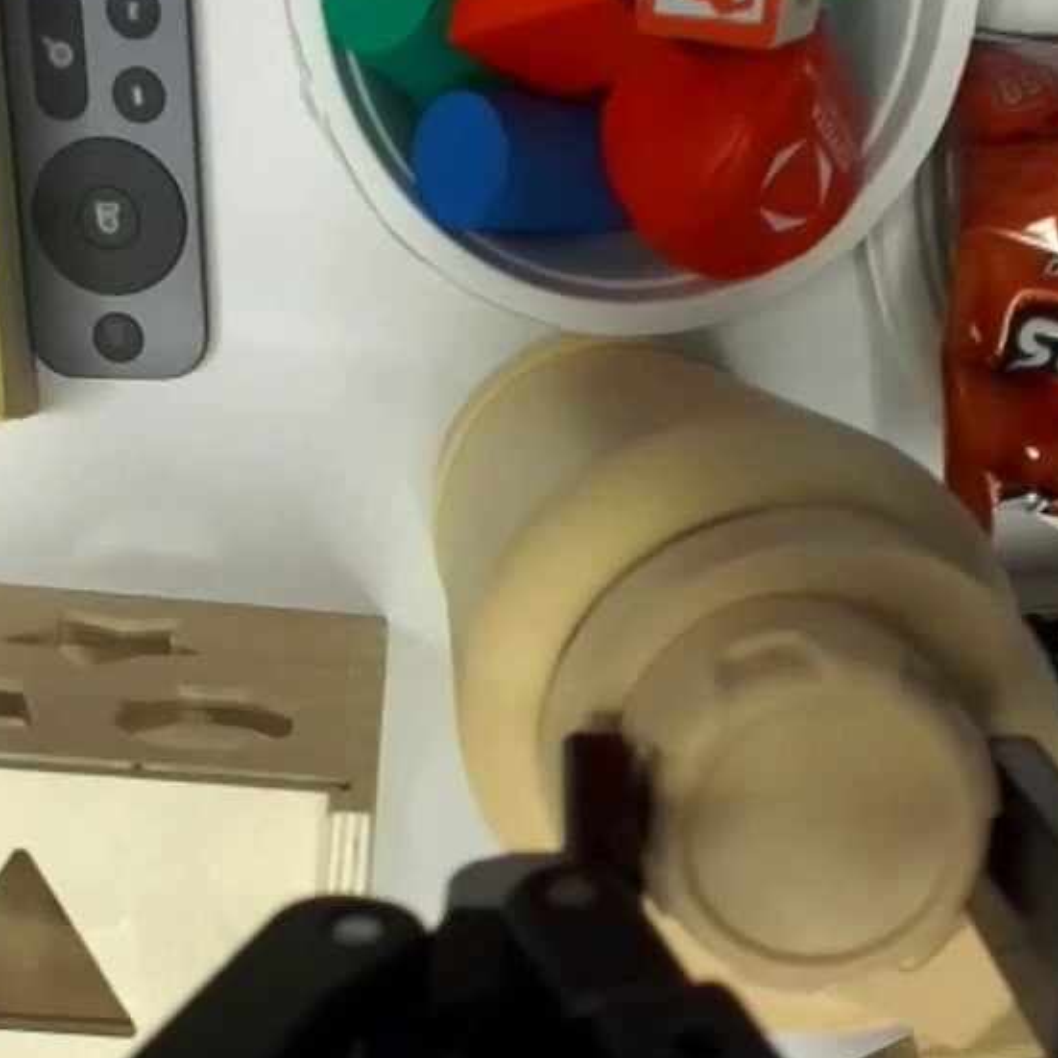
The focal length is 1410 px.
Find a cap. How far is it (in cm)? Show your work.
Location: (807, 738)
Edges: (785, 597), (846, 980)
Size in the image = √((846 − 785)² + (980 − 597)²) = 388 px
Real size ≈ 4.4 cm
Distance from the camera = focal length × real size / size in the image = 1410 × 4.4 / 388 = 16.0 cm
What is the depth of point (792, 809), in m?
0.149
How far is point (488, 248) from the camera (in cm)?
33.3
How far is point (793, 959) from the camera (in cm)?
15.4
